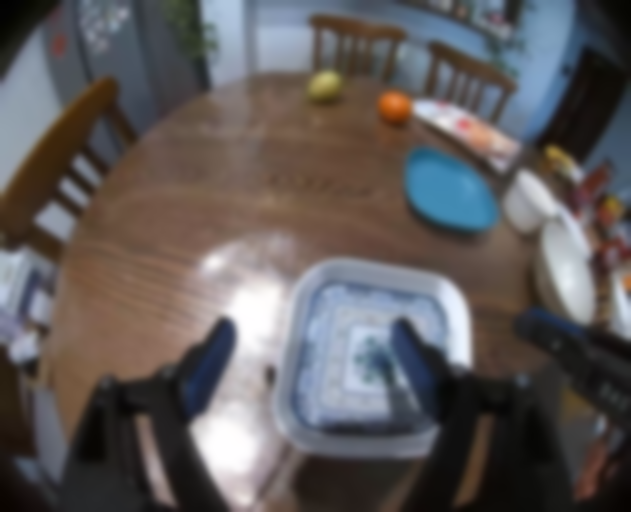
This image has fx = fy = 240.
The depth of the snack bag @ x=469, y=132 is 30.8 cm.
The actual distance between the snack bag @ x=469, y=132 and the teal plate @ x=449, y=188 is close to 14.9 cm.
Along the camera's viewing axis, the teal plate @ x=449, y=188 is 27.6 cm out.
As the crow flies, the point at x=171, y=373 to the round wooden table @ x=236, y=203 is 20.4 cm.
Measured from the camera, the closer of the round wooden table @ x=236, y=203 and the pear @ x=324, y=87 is the round wooden table.
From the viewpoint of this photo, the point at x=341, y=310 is 18.7 cm away.
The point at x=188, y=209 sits 23.7 cm from the camera.
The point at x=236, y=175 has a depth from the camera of 26.5 cm.
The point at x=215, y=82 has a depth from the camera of 101.0 cm.
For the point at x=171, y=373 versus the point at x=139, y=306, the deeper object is the point at x=139, y=306.
